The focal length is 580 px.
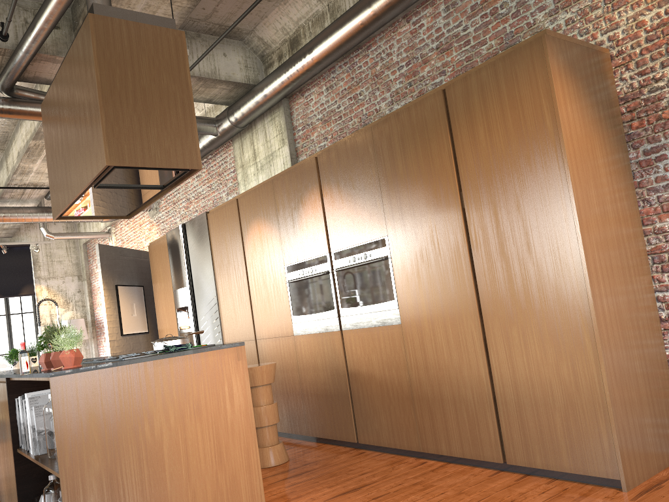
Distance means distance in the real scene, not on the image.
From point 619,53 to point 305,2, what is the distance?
3994mm

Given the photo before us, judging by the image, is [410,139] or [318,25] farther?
[318,25]

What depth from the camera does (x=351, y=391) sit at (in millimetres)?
5834

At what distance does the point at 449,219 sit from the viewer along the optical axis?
4.60 m

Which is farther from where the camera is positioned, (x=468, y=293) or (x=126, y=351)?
(x=126, y=351)

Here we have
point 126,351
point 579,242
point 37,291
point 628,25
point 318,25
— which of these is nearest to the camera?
point 579,242

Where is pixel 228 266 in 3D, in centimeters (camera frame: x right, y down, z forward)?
(-139, -4, 765)

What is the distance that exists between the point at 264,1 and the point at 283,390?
4.71 meters

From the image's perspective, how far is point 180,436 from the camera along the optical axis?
12.0 feet

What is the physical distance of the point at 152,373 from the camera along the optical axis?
143 inches

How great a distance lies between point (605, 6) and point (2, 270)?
51.2 ft

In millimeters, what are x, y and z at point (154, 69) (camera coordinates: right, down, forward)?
(-1244, -1382, 4003)

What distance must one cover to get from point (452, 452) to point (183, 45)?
377 centimetres

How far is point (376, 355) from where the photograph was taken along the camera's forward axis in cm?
541

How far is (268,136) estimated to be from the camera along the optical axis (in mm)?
8152

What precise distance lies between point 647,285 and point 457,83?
205 cm

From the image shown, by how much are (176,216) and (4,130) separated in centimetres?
319

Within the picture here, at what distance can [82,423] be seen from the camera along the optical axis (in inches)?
132

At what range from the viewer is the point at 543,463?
13.4 feet

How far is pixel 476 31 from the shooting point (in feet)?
17.6

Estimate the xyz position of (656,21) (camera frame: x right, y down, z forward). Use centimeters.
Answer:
(230, -178, 415)

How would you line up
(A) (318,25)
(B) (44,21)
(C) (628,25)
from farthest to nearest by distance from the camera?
1. (A) (318,25)
2. (B) (44,21)
3. (C) (628,25)
